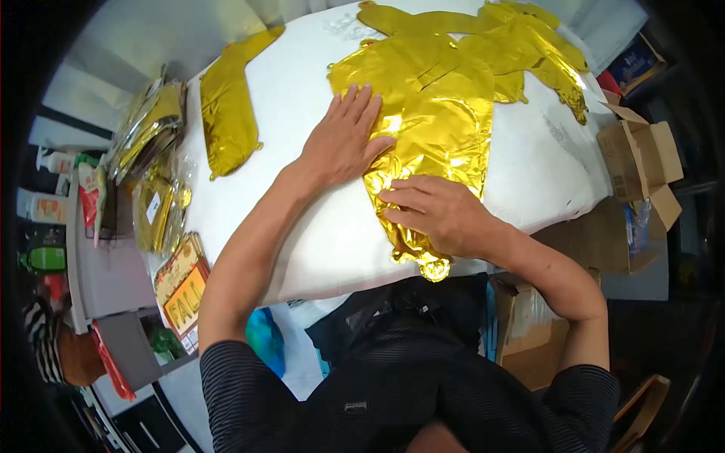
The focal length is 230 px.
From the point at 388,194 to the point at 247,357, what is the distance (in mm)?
272

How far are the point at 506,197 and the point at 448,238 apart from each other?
140 millimetres

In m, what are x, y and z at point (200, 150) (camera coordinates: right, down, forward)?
(-0.340, -0.181, 0.348)

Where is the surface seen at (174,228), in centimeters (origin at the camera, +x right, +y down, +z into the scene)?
(-38.4, -2.3, 33.5)

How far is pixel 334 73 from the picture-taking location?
1.052ft

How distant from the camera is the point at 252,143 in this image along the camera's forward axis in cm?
33.2

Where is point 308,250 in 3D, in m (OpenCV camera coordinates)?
(-0.088, 0.015, 0.326)

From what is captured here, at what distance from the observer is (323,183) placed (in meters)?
0.284

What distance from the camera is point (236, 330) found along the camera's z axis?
240 mm

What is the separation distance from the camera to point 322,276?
32.7 centimetres

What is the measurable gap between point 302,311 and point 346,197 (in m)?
0.326

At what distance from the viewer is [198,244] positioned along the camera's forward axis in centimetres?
34.0

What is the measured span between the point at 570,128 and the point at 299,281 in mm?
573

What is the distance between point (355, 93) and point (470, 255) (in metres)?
0.294

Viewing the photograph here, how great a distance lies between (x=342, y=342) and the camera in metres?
0.482

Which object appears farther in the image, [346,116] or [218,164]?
[218,164]

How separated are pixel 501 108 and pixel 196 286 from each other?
62.0 centimetres

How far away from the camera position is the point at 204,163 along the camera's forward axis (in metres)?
0.345

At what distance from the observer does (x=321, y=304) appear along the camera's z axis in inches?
20.22
